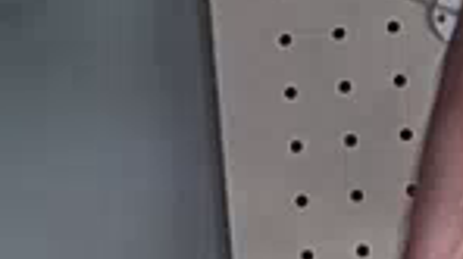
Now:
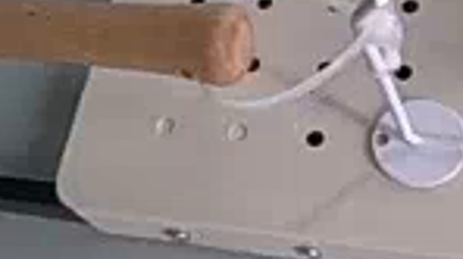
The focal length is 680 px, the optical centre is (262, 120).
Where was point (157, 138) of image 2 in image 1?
out of view
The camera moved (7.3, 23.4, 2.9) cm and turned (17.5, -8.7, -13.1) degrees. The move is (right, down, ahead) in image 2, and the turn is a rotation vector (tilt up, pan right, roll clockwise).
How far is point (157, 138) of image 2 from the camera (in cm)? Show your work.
Match in image 1: out of view, so can't triangulate
Depth by eye: about 25.9 cm
